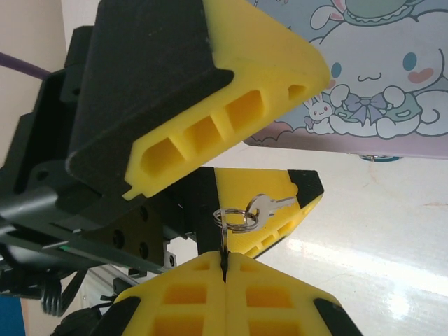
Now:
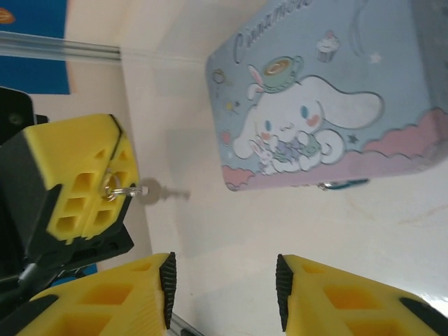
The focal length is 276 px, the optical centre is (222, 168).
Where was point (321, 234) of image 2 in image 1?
[324, 204]
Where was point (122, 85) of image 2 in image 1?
out of view
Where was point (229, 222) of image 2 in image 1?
hidden
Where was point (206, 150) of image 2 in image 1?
hidden
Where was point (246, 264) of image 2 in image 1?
hidden
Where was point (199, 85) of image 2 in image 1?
out of view
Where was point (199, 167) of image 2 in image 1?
hidden
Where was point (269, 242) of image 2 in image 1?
hidden
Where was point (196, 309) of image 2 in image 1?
hidden
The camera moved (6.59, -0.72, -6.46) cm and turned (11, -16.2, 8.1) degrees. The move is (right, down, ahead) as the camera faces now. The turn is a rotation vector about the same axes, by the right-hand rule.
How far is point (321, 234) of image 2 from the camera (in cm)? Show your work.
Same point in image 1: (324, 204)
Lens distortion: small
Corrected for the turn = (324, 204) rotated by (-11, 16.2, -8.1) degrees = (443, 247)
Shift in x = 443 − 321 = 122 px
Pixels from centre = 443 − 222 = 221 px
Depth = (focal length × move right − pixels from centre × move ahead) ÷ shift = (276 × 6.59 − 221 × (-6.46)) ÷ 122 = (1818.84 − (-1427.66)) ÷ 122 = 3246.5 ÷ 122 = 26.6 cm
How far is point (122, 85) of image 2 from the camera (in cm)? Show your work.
Same point in image 1: out of view, so can't triangulate
Depth ≈ 82.9 cm
